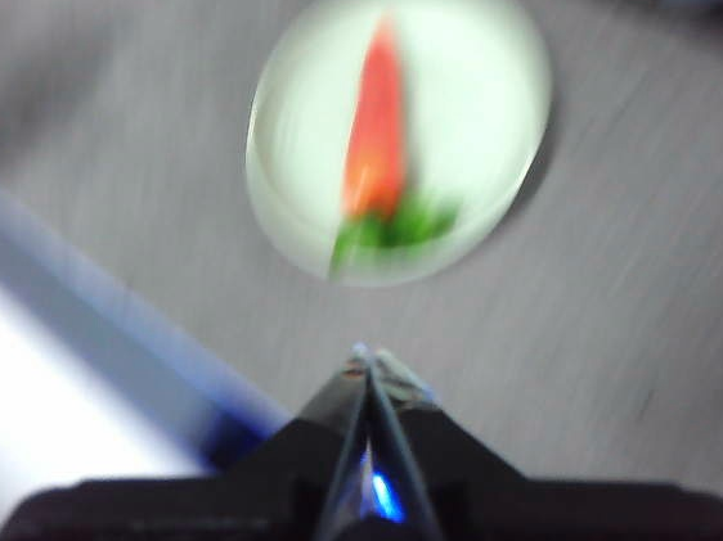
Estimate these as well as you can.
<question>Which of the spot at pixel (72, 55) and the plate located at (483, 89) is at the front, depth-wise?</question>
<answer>the plate located at (483, 89)</answer>
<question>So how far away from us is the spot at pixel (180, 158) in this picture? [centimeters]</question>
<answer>45.6 centimeters</answer>
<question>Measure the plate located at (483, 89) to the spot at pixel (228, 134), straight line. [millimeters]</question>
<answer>197 millimeters</answer>
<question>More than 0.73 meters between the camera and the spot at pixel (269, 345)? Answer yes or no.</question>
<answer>no</answer>
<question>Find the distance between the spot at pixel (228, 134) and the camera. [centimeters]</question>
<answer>45.3 centimeters</answer>
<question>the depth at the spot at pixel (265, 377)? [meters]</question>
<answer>0.387 meters</answer>
